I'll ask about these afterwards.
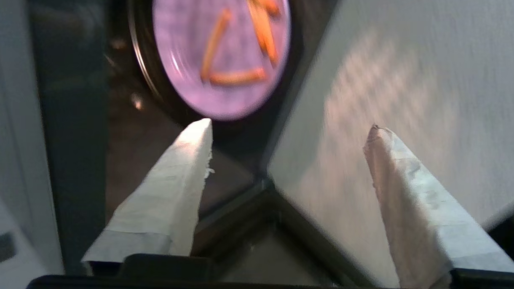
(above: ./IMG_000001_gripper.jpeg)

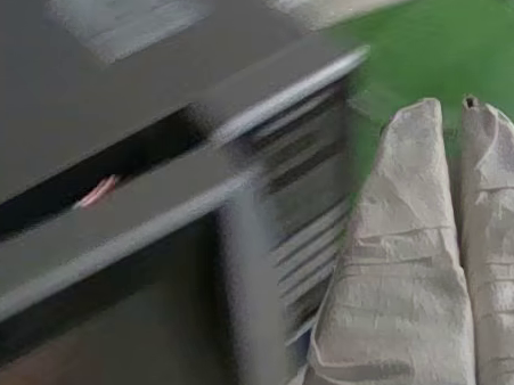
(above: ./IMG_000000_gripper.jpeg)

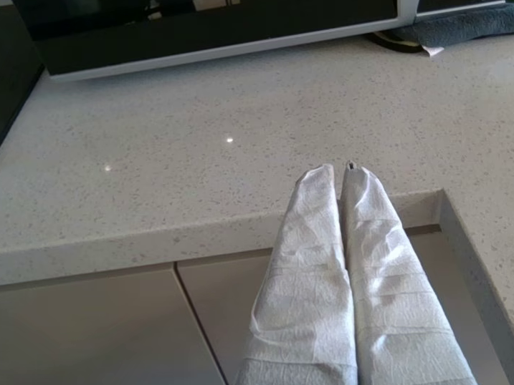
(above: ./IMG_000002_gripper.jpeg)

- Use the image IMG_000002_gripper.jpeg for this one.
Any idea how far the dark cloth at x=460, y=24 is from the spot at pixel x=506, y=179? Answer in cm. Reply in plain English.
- Going straight from the dark cloth at x=460, y=24 to the spot at pixel x=506, y=179 covers 22.3 cm.
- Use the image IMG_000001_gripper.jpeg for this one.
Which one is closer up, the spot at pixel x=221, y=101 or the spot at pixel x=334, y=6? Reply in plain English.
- Depth-wise, of the spot at pixel x=221, y=101 and the spot at pixel x=334, y=6, the nearer is the spot at pixel x=334, y=6.
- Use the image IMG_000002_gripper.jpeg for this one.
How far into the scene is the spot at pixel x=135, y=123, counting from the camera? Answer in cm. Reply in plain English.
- Relative to the camera, the spot at pixel x=135, y=123 sits at a depth of 45.9 cm.
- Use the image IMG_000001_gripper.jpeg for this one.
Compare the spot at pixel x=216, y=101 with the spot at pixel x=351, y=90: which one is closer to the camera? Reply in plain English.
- The nearer to the camera, of the spot at pixel x=216, y=101 and the spot at pixel x=351, y=90, is the spot at pixel x=351, y=90.
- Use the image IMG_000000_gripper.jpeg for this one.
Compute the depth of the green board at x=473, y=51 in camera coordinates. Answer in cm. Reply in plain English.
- The camera sees the green board at x=473, y=51 at a depth of 75.2 cm.
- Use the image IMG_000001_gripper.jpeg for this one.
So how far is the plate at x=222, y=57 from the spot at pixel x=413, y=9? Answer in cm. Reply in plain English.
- The plate at x=222, y=57 and the spot at pixel x=413, y=9 sit about 20.7 cm from each other.
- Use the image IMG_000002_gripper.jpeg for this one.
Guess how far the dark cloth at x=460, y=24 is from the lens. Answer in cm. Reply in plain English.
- The dark cloth at x=460, y=24 lies at roughly 46.5 cm from the camera.
